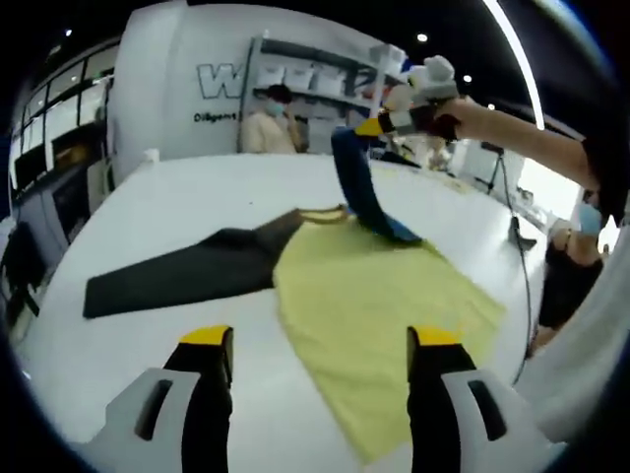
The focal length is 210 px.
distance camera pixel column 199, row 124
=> 1.936 meters
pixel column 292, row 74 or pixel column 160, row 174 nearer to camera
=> pixel column 160, row 174
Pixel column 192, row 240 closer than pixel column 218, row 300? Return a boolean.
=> false
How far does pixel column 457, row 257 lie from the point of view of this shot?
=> 0.414 meters
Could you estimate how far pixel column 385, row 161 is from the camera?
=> 1.576 meters
